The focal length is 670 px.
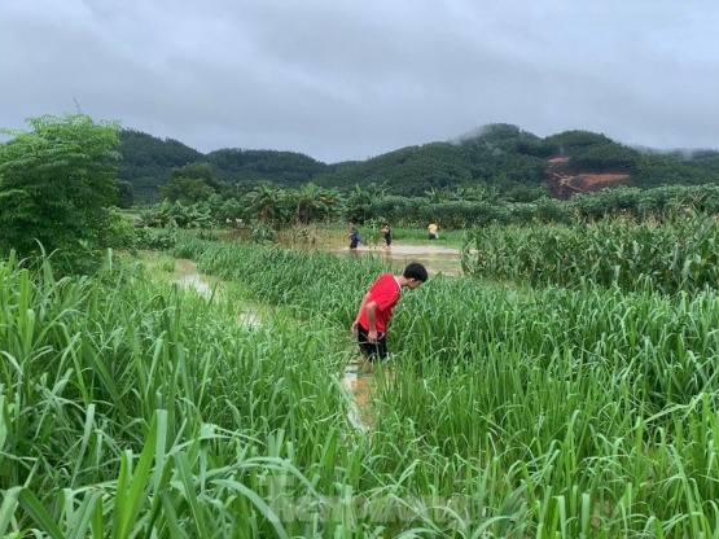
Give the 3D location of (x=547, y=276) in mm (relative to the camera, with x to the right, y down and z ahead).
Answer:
(3260, 123, 11588)

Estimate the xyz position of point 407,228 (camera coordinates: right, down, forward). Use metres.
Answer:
(2.74, -2.34, 38.26)

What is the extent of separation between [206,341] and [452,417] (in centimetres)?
142

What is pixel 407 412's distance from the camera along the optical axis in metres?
4.04

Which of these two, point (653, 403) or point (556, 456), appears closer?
point (556, 456)

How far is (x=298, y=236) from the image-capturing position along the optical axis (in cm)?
2412

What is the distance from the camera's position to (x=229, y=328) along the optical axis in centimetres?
427

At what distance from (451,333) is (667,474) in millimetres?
3280

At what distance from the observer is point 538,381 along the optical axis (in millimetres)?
3798

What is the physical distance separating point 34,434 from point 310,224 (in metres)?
27.0

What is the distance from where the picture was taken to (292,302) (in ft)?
29.9

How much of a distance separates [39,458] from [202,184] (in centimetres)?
4926

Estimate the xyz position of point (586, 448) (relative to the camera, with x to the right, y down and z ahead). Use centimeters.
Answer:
(118, 94, 348)

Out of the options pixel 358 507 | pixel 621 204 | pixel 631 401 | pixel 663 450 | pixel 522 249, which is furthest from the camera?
pixel 621 204

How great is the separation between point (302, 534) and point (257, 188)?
102ft

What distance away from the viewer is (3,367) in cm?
272

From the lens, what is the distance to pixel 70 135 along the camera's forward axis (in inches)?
317

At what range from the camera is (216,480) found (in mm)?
1837

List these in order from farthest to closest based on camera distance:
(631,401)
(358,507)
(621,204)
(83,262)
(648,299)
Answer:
(621,204) → (83,262) → (648,299) → (631,401) → (358,507)

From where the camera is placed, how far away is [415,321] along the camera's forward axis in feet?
20.8

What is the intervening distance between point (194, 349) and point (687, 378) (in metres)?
3.23

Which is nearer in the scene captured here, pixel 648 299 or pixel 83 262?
pixel 648 299
